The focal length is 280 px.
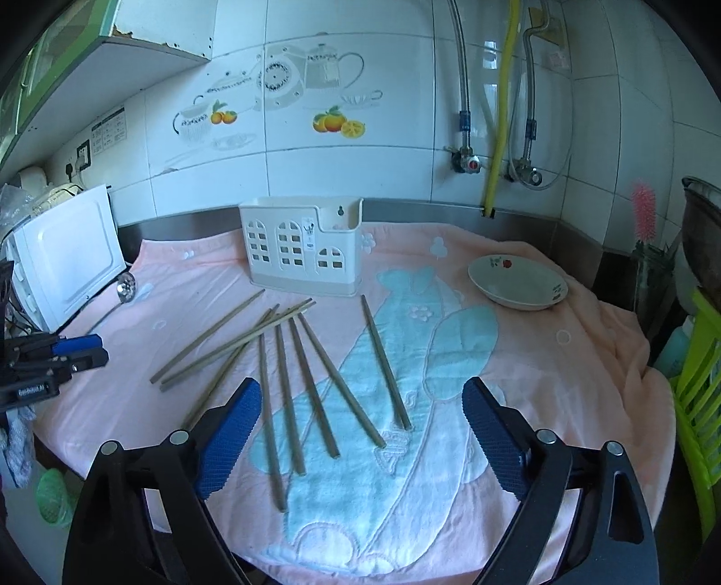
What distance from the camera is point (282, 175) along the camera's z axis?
499 millimetres

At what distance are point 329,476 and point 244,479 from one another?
72 mm

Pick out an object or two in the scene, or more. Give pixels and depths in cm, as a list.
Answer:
- white floral dish (518, 280): 45.1 cm

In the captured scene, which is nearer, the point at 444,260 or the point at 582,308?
the point at 582,308

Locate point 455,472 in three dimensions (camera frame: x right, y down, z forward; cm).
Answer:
(8.1, 14.0, 19.3)

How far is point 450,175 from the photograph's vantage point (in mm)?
485

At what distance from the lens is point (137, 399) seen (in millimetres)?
237

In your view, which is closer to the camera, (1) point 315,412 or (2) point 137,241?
(1) point 315,412

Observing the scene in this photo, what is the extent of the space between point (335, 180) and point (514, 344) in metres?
0.430

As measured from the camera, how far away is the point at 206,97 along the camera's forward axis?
15.41 inches

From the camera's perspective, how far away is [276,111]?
0.424m

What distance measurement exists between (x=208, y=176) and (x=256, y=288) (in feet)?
0.988

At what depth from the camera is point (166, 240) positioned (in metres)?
0.552

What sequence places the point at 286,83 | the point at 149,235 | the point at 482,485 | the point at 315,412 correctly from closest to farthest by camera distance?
1. the point at 482,485
2. the point at 315,412
3. the point at 286,83
4. the point at 149,235

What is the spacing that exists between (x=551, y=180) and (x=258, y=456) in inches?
27.54

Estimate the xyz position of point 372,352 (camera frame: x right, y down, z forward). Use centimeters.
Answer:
(1.5, 5.5, 32.4)

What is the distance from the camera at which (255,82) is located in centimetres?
38.4

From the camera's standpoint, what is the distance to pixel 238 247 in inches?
20.64
